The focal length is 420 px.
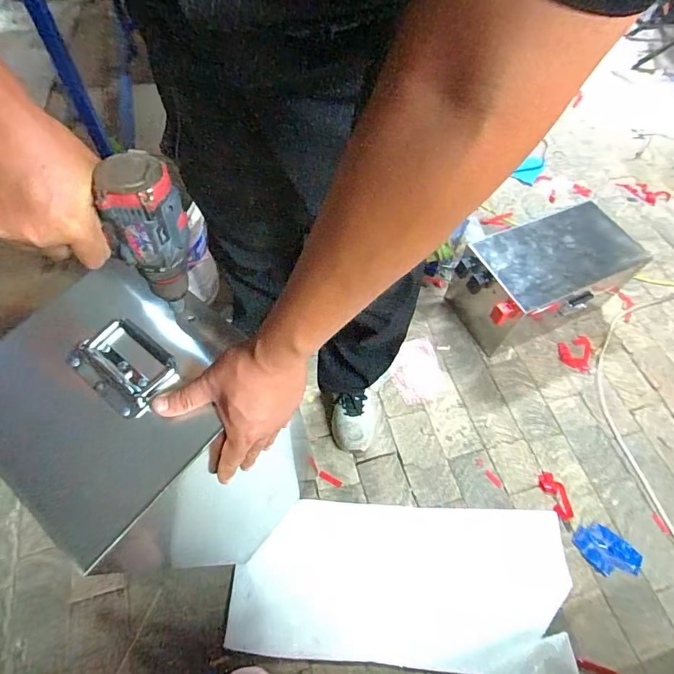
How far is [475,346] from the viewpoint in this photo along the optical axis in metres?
1.26

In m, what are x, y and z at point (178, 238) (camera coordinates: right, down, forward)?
(-0.142, -0.088, 0.374)

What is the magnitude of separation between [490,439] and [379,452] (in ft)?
1.00

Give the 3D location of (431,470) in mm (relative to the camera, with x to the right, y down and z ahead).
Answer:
(240, 340, 1064)

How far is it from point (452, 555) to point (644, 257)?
45.36 inches

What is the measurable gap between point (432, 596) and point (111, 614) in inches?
27.75

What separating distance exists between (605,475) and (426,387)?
503 millimetres

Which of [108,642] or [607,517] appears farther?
[607,517]

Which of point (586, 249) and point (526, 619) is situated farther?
point (586, 249)

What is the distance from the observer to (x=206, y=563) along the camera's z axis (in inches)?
35.78

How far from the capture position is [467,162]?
21.4cm

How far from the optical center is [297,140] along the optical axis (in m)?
0.40

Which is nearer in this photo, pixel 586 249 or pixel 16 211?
pixel 16 211

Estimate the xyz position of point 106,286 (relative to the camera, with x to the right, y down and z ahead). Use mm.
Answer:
(-274, -60, 496)

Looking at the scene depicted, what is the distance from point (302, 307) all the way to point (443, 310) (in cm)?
108.9

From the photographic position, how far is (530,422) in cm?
115.2

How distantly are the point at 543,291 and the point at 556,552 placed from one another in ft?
2.10

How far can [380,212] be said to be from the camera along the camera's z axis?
0.25 m

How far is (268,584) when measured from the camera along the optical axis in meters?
0.92

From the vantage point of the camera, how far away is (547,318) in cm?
129.9

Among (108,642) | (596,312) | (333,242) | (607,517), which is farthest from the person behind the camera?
(596,312)

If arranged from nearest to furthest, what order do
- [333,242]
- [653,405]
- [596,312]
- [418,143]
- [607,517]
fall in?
[418,143] → [333,242] → [607,517] → [653,405] → [596,312]

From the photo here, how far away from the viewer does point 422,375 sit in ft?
3.94
